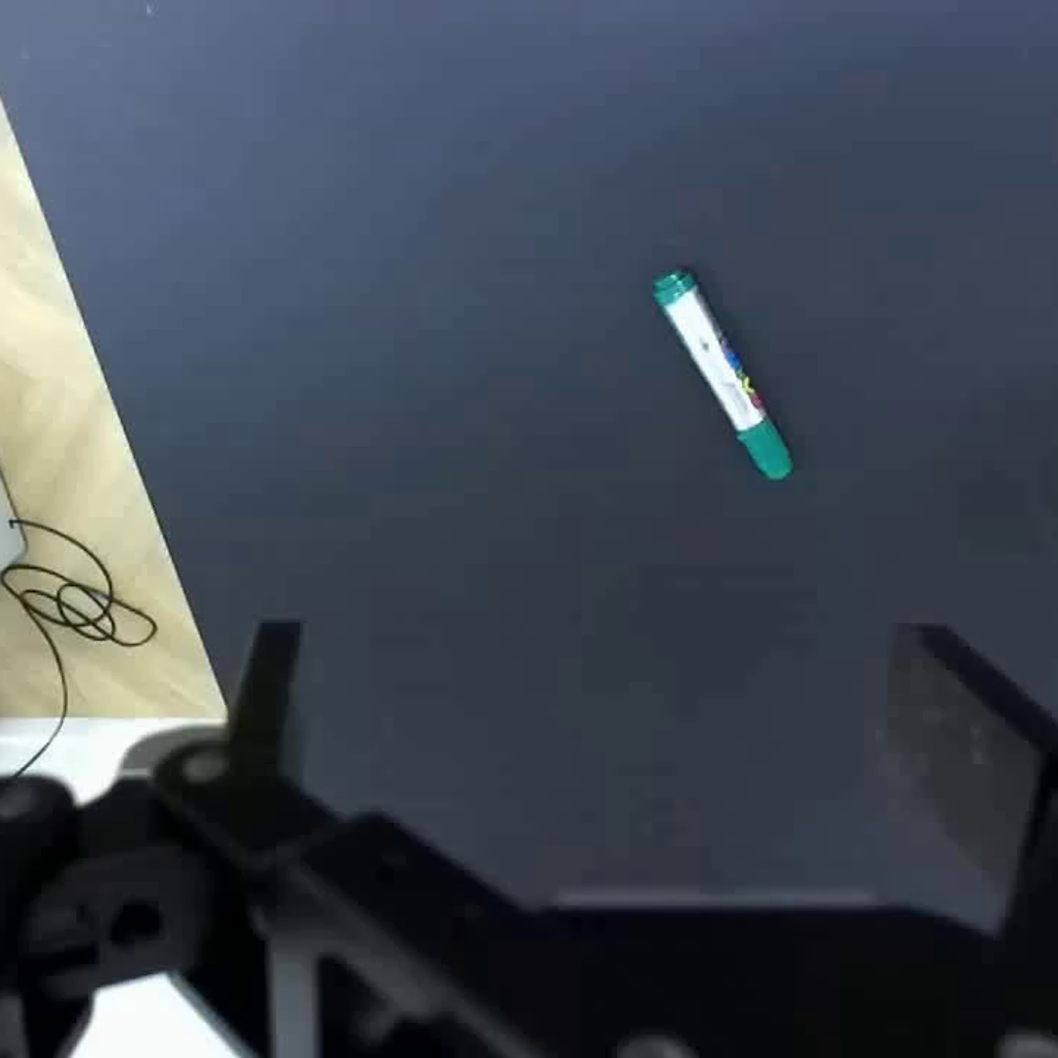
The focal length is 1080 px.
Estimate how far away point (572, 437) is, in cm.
58.3
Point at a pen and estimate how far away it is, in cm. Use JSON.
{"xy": [678, 291], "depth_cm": 51.3}
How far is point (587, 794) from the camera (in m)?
0.692
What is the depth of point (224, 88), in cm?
54.8
